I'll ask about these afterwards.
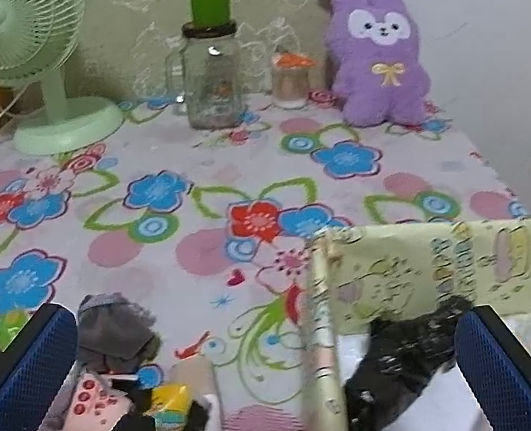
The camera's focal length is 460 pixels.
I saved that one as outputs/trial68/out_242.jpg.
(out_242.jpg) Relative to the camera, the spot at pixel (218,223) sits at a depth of 43.5 cm.
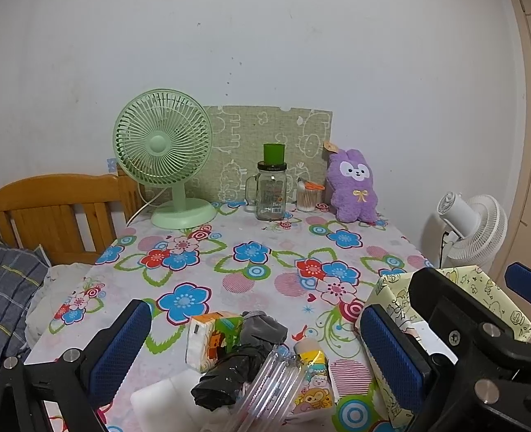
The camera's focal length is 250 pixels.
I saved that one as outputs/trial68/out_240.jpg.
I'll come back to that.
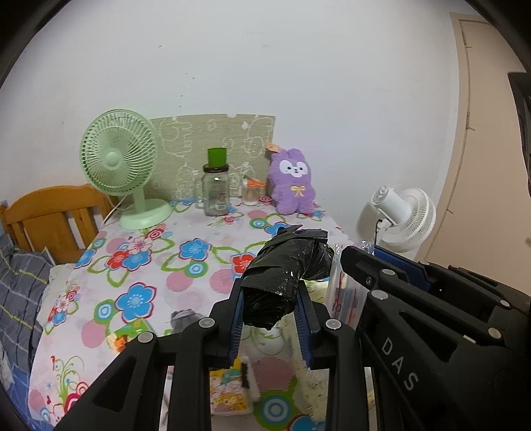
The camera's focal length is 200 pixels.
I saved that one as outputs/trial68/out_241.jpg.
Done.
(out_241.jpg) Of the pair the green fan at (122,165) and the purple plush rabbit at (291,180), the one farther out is the purple plush rabbit.
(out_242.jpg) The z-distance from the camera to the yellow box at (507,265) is 26.4 cm.
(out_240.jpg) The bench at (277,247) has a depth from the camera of 52.0 cm.
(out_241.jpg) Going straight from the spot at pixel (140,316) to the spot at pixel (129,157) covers 32.9 cm.
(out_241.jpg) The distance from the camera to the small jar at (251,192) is 61.9 cm.
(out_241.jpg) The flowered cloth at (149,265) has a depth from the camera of 37.3 cm.
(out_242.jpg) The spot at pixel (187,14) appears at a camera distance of 65.1 cm.
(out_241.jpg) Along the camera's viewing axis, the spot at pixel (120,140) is 32.2 cm out.
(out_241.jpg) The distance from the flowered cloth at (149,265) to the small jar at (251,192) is 37.0 cm.
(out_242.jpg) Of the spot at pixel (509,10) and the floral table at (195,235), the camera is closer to the floral table at (195,235).
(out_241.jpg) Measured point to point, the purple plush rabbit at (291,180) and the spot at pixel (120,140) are 47.4 cm apart.
